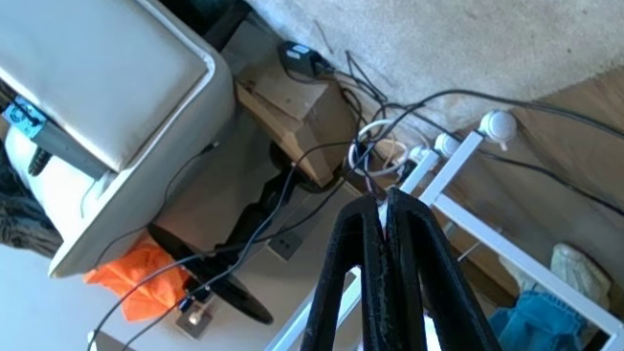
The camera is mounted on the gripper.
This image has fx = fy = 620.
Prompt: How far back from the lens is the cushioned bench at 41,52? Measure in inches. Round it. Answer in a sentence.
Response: The depth is 47in.

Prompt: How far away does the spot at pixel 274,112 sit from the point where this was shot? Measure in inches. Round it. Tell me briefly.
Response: Roughly 55in.

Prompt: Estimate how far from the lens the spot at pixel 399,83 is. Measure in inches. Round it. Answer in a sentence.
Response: That's 43in.

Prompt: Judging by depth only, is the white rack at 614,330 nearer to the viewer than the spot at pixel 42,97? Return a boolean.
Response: true

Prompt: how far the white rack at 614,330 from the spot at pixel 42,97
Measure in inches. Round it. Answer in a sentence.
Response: It's about 41in.

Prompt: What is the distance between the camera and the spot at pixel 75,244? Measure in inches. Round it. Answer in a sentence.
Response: The camera is 47in from the spot at pixel 75,244.

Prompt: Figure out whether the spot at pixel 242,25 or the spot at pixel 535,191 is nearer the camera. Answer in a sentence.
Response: It's the spot at pixel 535,191.

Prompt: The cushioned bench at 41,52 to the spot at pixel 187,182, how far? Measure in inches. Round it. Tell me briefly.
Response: Just about 25in.

